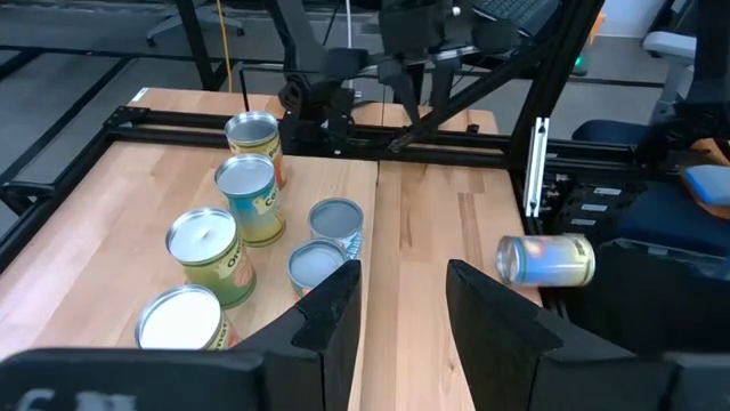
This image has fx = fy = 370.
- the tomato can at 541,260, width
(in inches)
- 2.4 inches.
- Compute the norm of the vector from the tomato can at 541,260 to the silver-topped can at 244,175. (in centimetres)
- 37.0 centimetres.
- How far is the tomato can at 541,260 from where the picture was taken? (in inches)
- 17.9 inches.
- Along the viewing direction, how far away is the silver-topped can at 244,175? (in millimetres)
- 421 millimetres.
